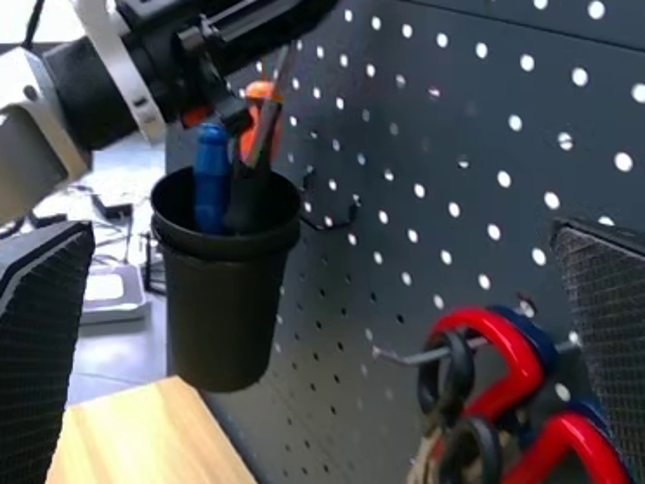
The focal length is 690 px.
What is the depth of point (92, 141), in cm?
28.0
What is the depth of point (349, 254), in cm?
36.8
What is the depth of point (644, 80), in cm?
20.3
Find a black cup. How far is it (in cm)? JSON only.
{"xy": [222, 285], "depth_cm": 34.2}
